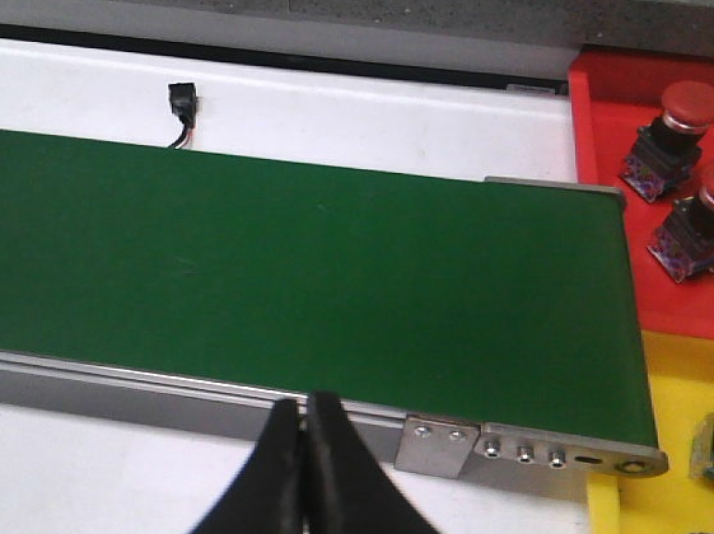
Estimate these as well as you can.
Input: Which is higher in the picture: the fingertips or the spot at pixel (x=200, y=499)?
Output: In the picture, the fingertips appear higher than the spot at pixel (x=200, y=499).
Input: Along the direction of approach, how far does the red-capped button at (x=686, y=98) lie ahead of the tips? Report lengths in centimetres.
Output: 30.6 centimetres along the approach axis.
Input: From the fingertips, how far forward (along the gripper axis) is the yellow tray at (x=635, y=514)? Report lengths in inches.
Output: 6.4 inches more.
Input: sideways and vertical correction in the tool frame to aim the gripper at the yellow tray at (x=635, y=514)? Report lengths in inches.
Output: In the tool frame, pointing the fingers straight at the yellow tray at (x=635, y=514) calls for a shift of 6.5 inches to the right and 6.2 inches down.
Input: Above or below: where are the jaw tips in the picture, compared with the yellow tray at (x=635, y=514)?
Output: In the picture, the jaw tips are above the yellow tray at (x=635, y=514).
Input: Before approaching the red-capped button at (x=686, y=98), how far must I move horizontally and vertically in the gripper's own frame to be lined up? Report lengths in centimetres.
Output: It's 23.1 centimetres to the right and 3.6 centimetres up.
